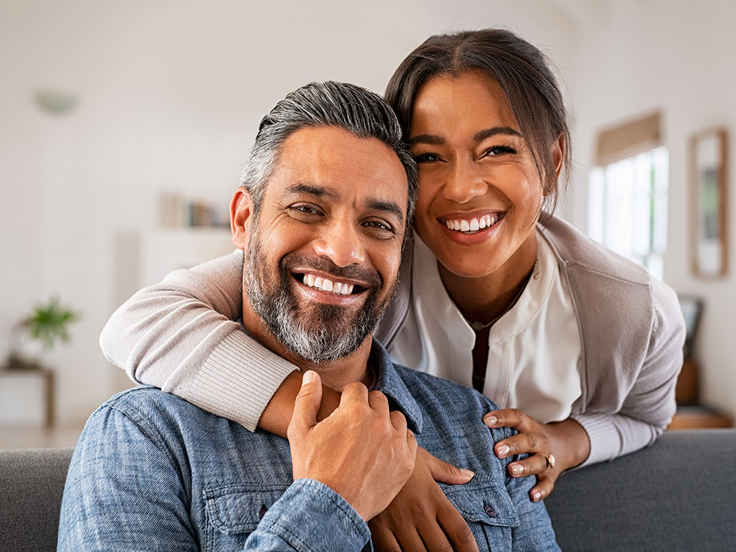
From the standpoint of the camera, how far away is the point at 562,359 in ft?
5.71

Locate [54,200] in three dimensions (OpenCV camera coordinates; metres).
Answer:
(-2.68, -0.65, 6.73)

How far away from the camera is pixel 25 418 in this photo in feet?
21.2

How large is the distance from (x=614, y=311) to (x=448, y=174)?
478 millimetres

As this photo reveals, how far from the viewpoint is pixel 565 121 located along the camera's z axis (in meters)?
1.62

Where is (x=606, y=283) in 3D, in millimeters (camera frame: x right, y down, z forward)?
(501, 15, 1679)

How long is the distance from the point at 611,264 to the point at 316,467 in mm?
889

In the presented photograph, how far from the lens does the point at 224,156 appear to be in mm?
7303

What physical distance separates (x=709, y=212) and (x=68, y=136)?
5093 millimetres

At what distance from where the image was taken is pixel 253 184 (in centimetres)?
145

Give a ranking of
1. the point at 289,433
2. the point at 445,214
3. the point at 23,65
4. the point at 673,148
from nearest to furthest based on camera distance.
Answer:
the point at 289,433, the point at 445,214, the point at 673,148, the point at 23,65

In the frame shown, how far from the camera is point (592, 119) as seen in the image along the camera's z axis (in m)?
6.43

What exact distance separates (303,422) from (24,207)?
6.21m

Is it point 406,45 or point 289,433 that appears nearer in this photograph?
point 289,433

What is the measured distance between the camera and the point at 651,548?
1.71 metres

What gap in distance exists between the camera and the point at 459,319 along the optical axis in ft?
5.61

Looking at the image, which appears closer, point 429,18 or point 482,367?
point 482,367

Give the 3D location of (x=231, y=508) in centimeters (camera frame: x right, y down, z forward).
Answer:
(-21, 35, 120)

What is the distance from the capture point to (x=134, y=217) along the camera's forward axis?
23.0ft

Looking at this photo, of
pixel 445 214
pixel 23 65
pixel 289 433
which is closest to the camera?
pixel 289 433

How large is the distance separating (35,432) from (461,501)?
218 inches

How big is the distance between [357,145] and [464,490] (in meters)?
0.64

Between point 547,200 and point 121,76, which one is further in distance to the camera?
point 121,76
